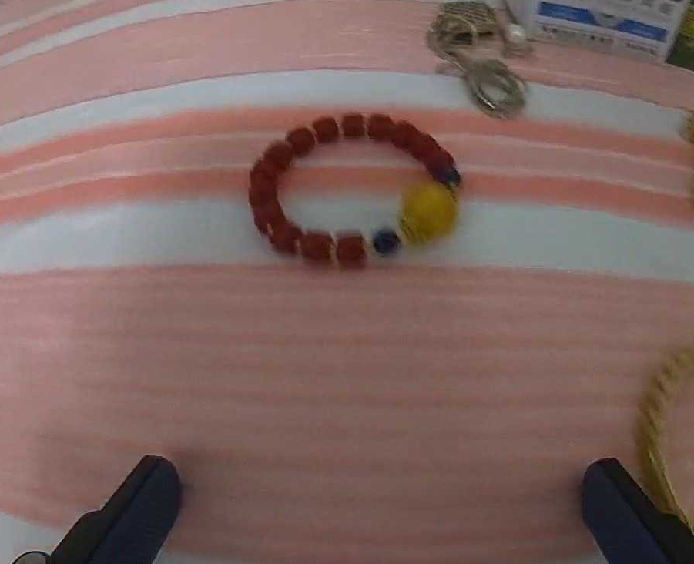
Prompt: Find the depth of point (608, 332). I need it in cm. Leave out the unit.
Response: 12.3

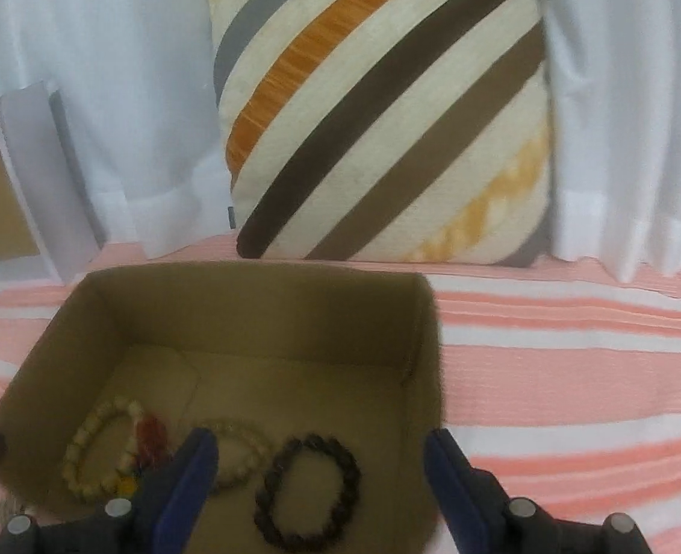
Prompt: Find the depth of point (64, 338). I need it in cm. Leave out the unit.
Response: 24.3

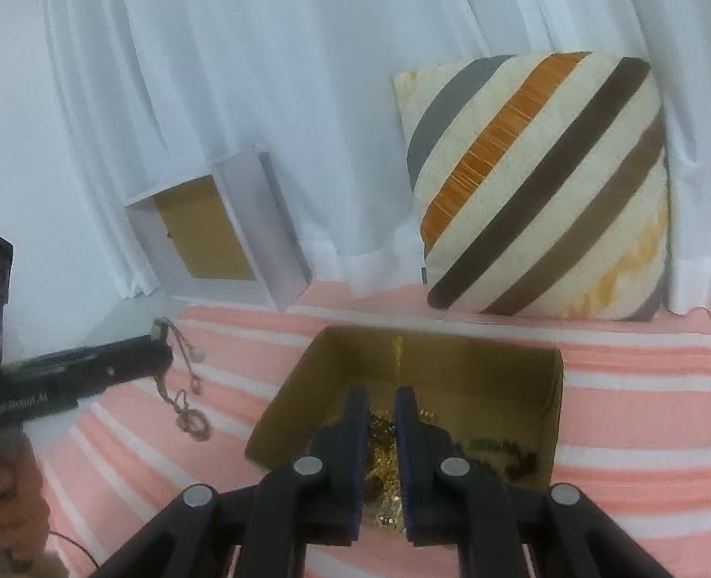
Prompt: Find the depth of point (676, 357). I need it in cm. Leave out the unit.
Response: 33.0

